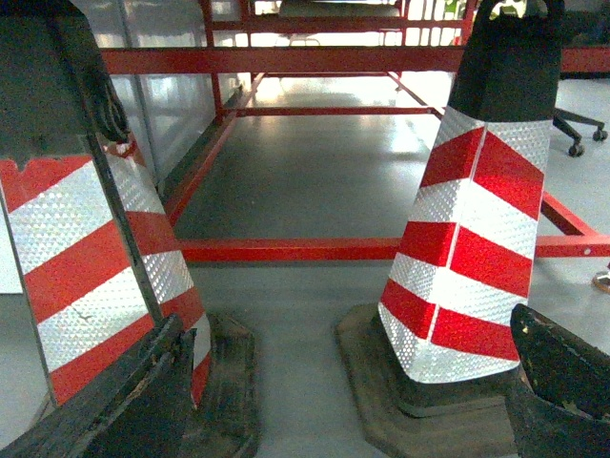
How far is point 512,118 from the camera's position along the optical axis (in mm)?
469

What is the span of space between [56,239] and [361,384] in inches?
21.31

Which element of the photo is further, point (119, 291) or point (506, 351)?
point (506, 351)

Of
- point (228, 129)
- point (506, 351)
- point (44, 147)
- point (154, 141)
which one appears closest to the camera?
point (44, 147)

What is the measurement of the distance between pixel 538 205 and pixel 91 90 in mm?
548

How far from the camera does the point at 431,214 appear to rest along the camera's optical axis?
57.7 centimetres

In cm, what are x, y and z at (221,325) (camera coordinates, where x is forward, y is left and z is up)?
(79.0, 18.9, -18.0)

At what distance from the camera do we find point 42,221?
0.406m

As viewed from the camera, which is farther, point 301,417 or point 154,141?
point 154,141

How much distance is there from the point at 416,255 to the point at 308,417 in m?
0.344

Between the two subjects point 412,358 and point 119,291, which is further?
point 412,358

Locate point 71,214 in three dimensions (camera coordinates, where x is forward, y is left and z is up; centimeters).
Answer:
(40.7, 25.8, 2.5)

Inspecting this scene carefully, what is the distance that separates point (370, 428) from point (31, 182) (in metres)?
0.588

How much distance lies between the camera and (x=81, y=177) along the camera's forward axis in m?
0.384

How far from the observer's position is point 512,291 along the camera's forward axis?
57.3 centimetres

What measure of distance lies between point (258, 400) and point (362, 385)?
0.194 meters

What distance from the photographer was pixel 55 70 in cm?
34.0

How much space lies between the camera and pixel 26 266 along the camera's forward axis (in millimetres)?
414

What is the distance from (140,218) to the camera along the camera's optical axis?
0.470 m

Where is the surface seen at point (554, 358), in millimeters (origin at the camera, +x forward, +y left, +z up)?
(85, -53, -27)

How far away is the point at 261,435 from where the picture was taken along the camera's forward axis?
25.88 inches

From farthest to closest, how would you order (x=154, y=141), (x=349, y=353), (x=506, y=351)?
(x=154, y=141) > (x=349, y=353) > (x=506, y=351)

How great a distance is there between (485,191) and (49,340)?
0.575 meters
